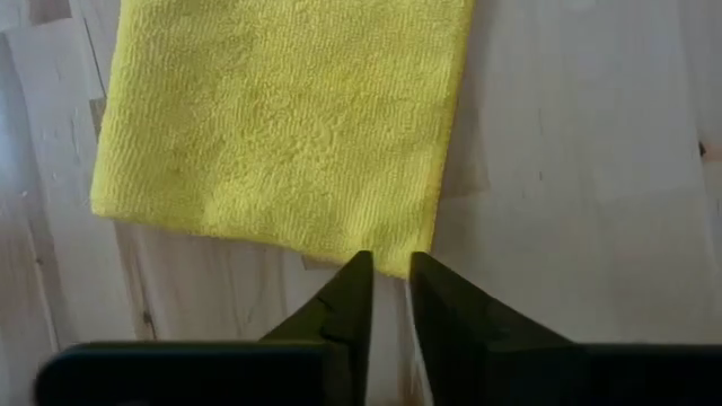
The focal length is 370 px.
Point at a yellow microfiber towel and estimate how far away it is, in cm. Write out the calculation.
Location: (282, 97)
Edges: (111, 84), (447, 140)
Size in the image = √((447 − 111)² + (140 − 84)²) = 341 px
Real size ≈ 13.9 cm
Depth = focal length × real size ÷ size in the image = 370 × 13.9 ÷ 341 = 15.1 cm
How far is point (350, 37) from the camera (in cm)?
15.0
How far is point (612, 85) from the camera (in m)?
0.159
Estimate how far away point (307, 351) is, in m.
0.034
